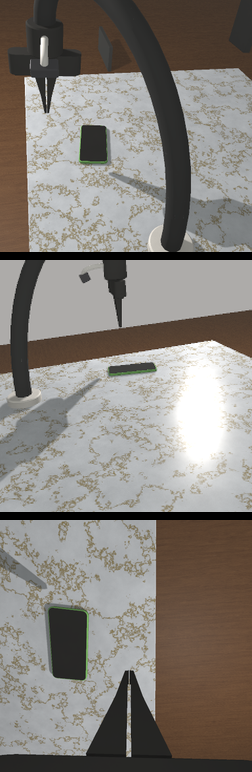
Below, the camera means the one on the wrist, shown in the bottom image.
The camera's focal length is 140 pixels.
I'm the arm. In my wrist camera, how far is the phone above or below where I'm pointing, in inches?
0.2 inches up
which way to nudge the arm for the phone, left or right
left
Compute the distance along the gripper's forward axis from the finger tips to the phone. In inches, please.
4.0 inches
